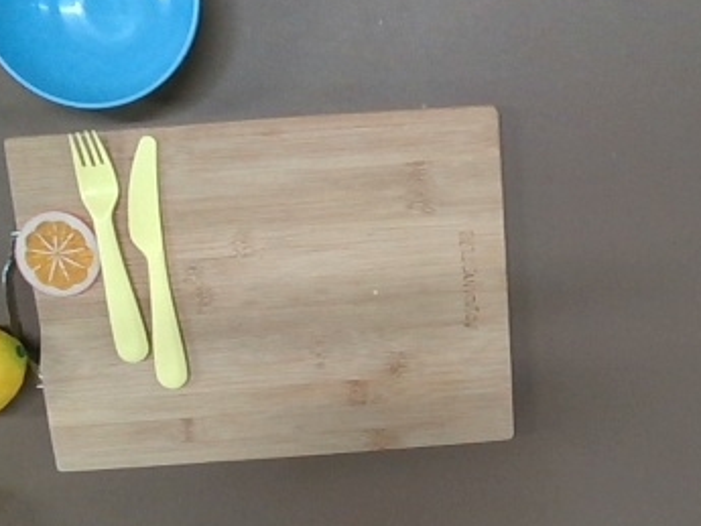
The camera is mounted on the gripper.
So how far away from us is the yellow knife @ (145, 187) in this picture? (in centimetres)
Approximately 52.3 cm.

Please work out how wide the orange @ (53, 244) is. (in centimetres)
I'd estimate 5.5 cm.

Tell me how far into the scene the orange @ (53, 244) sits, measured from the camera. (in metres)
0.527 m.

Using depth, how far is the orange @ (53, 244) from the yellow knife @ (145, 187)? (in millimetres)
Just about 74 mm.

